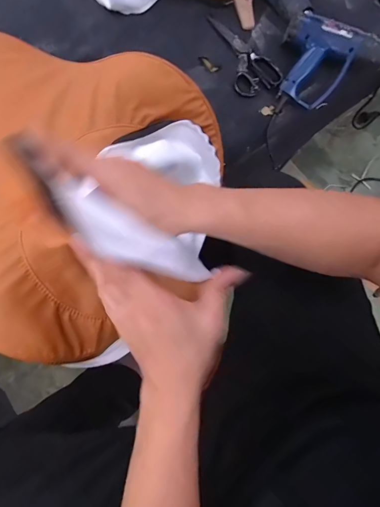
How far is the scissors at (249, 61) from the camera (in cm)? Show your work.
Edges: (213, 17), (243, 97)
Physical size parallel to the image plane: about 20.6 cm
Size in the image = sqrt((243 - 213)^2 + (97 - 17)^2) = 85 px
Focal length: about 300 px
Distance = focal length * physical size / size in the image = 300 * 20.6 / 85 = 72.7 cm
